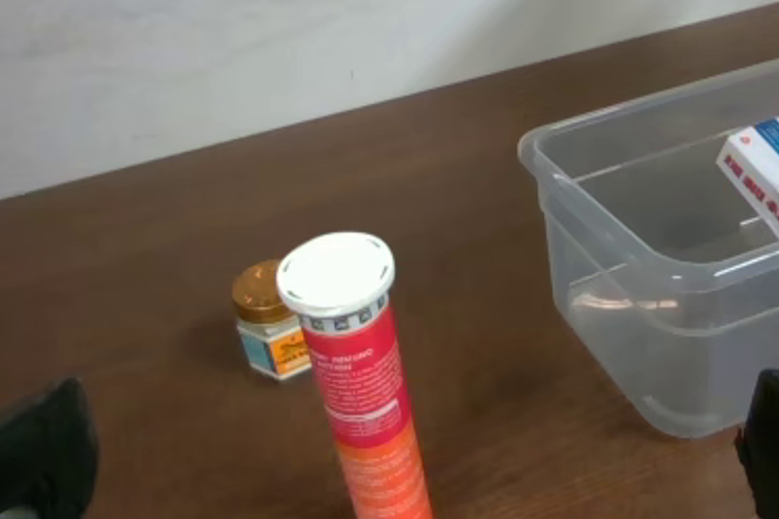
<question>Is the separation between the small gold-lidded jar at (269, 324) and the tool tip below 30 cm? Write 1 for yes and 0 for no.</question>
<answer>1</answer>
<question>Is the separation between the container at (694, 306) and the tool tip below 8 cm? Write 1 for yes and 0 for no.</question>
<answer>0</answer>
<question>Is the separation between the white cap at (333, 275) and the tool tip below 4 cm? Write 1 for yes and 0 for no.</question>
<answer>0</answer>
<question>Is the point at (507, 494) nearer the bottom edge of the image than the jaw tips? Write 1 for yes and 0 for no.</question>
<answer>1</answer>
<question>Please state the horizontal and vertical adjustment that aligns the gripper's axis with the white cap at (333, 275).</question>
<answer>2.4 cm left / 3.4 cm down</answer>
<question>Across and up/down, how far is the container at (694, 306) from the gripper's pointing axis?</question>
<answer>9.9 cm right / 8.0 cm down</answer>
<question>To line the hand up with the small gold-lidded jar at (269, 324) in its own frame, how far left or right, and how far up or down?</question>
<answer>7.6 cm left / 14.1 cm down</answer>
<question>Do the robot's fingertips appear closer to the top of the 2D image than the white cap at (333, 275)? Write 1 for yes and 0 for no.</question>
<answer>0</answer>
